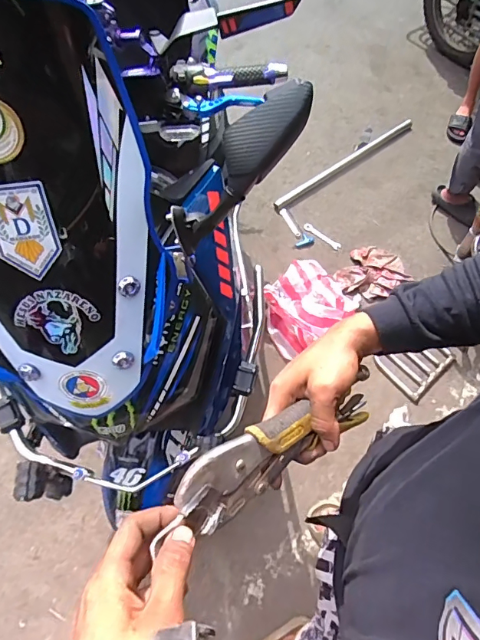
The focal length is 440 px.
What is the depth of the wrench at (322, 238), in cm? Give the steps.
Edges: (303, 224), (340, 249)
True size parallel to the image plane ≈ 19.4 cm
Apparent size = √((340 - 303)² + (249 - 224)²) = 45 px
Distance from the camera = focal length · true size / apparent size = 440 · 19.4 / 45 = 189.7 cm
